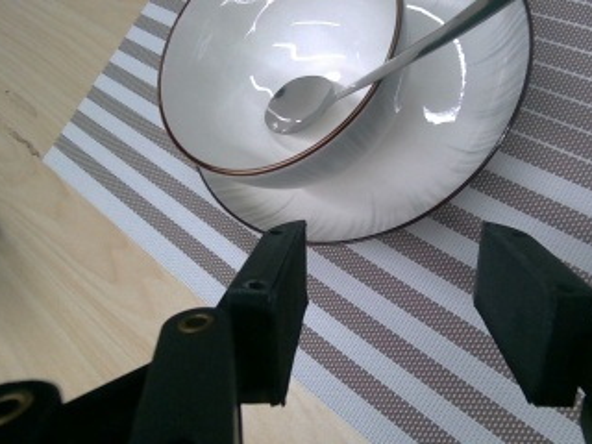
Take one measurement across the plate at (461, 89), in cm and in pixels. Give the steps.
Real size ≈ 14.3 cm
Opposite edges: (251, 225), (528, 77)
Size in the image = √((528 − 251)² + (225 − 77)²) = 314 px
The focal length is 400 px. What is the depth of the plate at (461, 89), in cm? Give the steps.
Depth = focal length × real size / size in the image = 400 × 14.3 / 314 = 18.2 cm
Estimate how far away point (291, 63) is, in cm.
20.9
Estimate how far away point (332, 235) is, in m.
0.19
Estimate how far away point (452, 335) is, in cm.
18.3
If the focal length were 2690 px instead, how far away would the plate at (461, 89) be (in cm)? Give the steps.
Depth = focal length × real size / size in the image = 2690 × 14.3 / 314 = 122.5 cm
